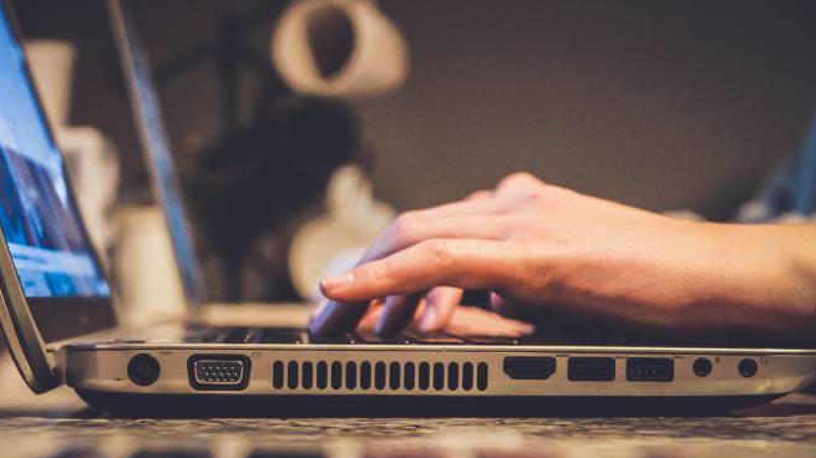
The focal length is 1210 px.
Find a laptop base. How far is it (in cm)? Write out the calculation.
Pixel: (415, 408)
Opposite edges: (81, 393), (774, 398)
Size in the image = sqrt((774 - 81)^2 + (398 - 393)^2) = 693 px
True size ≈ 18.6 cm
Distance from the camera = focal length * true size / size in the image = 1210 * 18.6 / 693 = 32.5 cm
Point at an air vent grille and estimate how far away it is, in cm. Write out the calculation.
Pixel: (380, 375)
Opposite edges: (273, 375), (487, 375)
Size in the image = 487 - 273 = 214 px
True size ≈ 5.6 cm
Distance from the camera = focal length * true size / size in the image = 1210 * 5.6 / 214 = 31.7 cm
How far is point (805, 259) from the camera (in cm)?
35.6
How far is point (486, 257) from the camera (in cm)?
35.8
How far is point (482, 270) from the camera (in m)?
0.358
